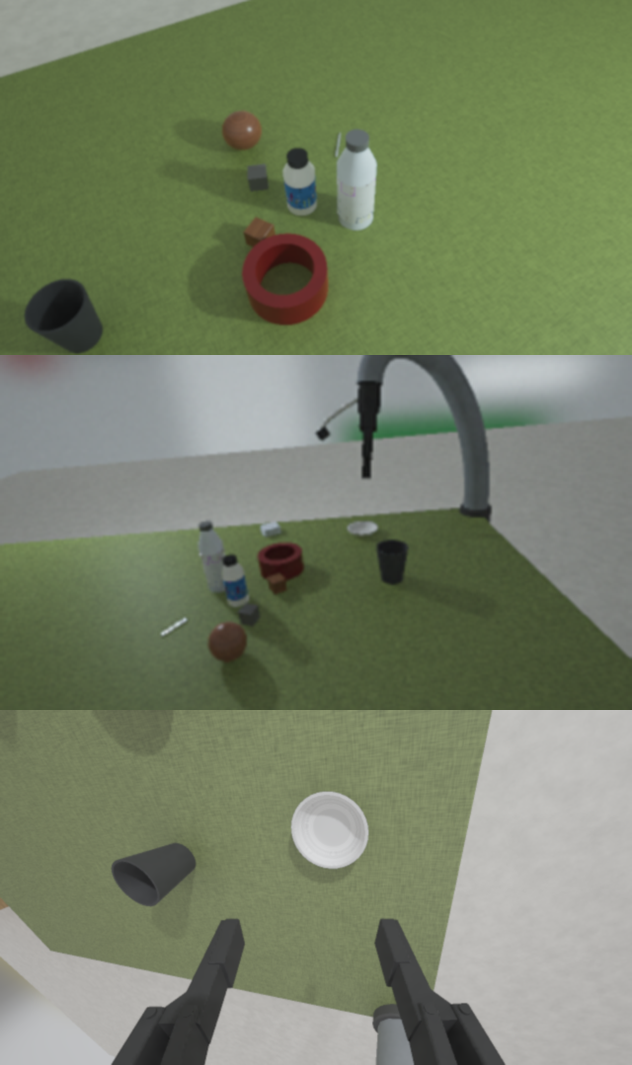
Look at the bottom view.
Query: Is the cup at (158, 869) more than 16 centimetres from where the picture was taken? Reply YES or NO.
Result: YES
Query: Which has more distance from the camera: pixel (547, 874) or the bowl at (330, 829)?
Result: pixel (547, 874)
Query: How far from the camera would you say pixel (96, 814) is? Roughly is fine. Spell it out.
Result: thirty-seven centimetres
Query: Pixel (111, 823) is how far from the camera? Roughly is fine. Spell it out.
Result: thirty-eight centimetres
